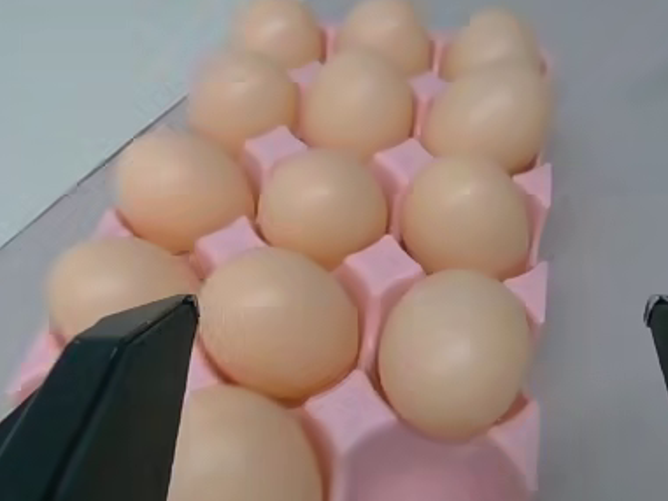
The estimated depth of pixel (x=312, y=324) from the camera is 173 mm.
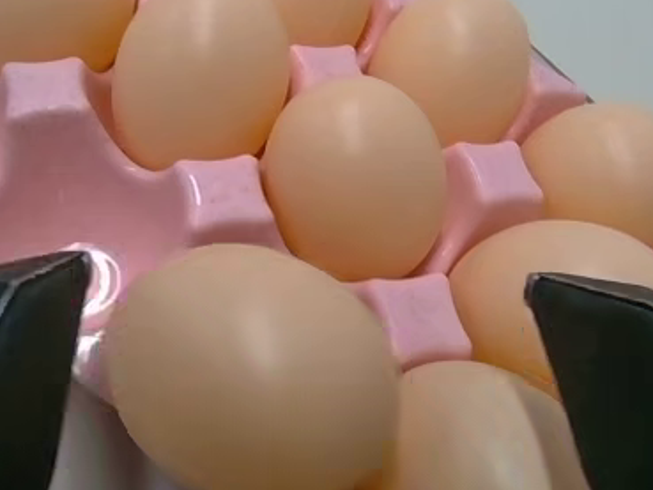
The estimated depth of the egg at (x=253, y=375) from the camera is 92 mm.
